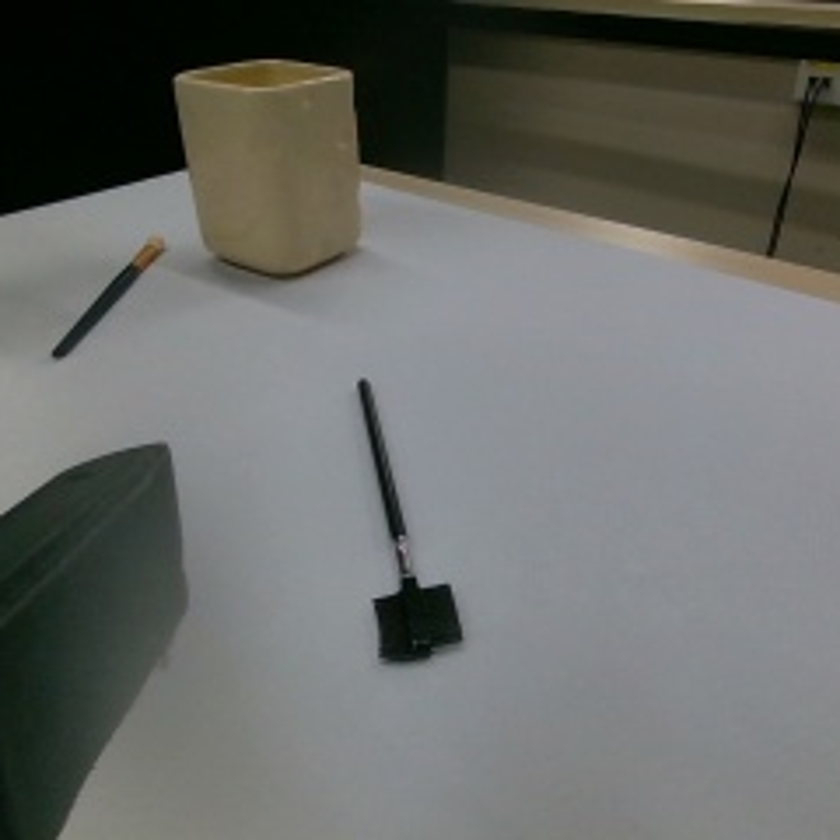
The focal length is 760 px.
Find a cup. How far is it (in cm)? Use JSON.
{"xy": [264, 113], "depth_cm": 40.6}
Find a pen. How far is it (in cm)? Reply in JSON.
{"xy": [152, 250], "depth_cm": 49.6}
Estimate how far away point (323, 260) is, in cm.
47.4
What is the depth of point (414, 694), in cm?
21.5
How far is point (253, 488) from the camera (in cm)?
29.3
